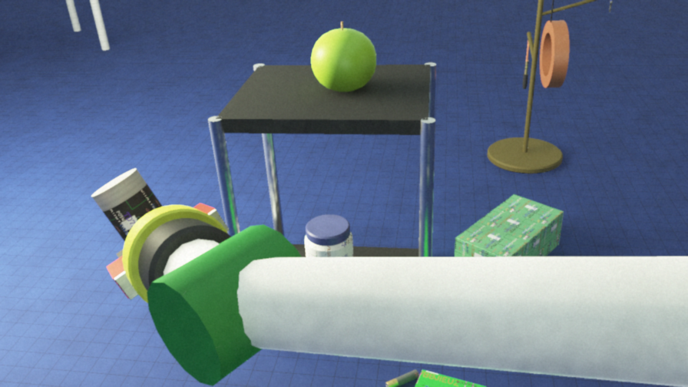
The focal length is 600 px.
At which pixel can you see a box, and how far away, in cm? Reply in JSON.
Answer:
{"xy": [512, 231], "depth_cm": 92.8}

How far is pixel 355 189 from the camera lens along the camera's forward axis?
1.203 metres

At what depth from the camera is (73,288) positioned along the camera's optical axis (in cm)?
96.5

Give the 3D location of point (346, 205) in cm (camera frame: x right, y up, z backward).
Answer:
(0.5, -2.3, -114.9)

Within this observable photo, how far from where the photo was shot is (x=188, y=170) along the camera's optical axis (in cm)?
131.4

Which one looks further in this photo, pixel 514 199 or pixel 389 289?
pixel 514 199

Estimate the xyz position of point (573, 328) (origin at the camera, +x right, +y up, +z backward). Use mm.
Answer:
(78, -46, -204)

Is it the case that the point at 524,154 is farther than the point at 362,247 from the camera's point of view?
Yes

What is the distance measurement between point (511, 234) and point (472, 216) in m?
0.173

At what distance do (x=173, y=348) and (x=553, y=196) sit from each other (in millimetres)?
967

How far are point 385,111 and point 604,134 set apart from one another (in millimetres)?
869

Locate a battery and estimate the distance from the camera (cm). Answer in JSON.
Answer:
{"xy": [403, 379], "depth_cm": 75.3}

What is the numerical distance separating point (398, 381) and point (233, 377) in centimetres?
21.4

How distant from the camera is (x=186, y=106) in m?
1.656

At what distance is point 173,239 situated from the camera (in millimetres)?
360

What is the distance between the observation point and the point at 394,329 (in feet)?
0.781

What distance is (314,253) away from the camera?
2.688 feet

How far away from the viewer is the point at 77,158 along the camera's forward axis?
139.4 cm

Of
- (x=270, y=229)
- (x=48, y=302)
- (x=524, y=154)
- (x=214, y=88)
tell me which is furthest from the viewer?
(x=214, y=88)
